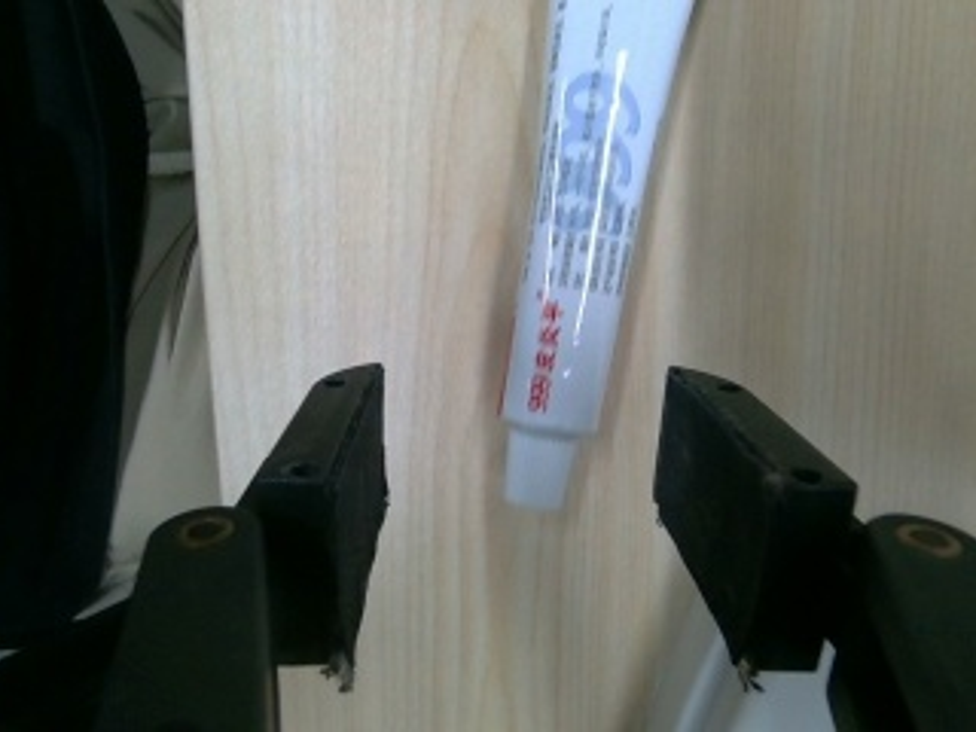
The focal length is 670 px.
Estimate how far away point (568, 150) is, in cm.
13.4
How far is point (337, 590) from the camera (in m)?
0.072
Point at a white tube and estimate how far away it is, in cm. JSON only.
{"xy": [611, 38], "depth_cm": 13.1}
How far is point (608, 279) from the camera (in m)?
0.135
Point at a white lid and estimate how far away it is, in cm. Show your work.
Pixel: (541, 452)
Edge pixels: (508, 466), (568, 475)
Size in pixels = sqrt((568 - 508)**2 + (475 - 466)**2) = 61 px
Physical size ~ 1.4 cm
Distance = focal length * physical size / size in pixels = 670 * 1.4 / 61 = 15.4 cm
